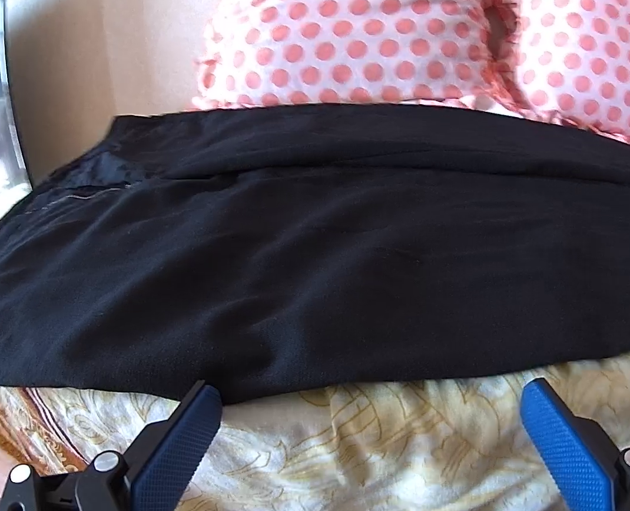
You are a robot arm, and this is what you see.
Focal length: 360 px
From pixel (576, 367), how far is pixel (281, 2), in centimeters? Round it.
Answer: They're about 55 cm apart.
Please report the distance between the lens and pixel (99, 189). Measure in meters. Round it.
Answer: Somewhere near 0.29 m.
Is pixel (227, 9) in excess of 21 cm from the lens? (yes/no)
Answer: Yes
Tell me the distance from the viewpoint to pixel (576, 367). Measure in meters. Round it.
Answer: Roughly 0.10 m.
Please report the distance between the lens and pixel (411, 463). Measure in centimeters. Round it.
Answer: Depth: 10 cm.
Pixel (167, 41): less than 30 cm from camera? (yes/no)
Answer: No
